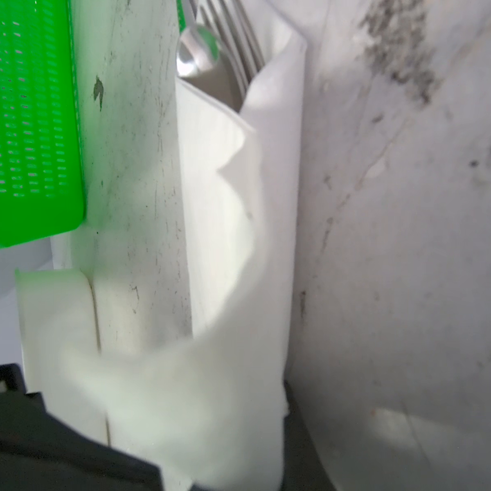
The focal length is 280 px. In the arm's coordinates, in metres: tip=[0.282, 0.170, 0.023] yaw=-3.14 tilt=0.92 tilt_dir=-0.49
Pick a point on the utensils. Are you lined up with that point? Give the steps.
Utensils: pixel (224, 51)
Where the gripper would land if lowered vertically: (275, 383)
Error right in the picture ≈ -0.008 m
Error up in the picture ≈ 0.105 m
Picture right, in the arm's axes = (cos(yaw), sin(yaw)) = (cos(-3.14), sin(-3.14)) = (-1.000, -0.002)
Picture up, in the arm's axes = (-sin(yaw), cos(yaw)) = (0.002, -1.000)
Move = error right × picture right + error up × picture up = -0.008 × (-1.000, -0.002) + 0.105 × (0.002, -1.000) = (0.008, -0.105) m
New position = tip + move = (0.282, 0.170) + (0.008, -0.105) = (0.290, 0.065) m
Length of the move = √(0.008² + (-0.105)²) = 0.105 m
Lined up (within 0.02 m)? 0.105 ≥ 0.02, so no
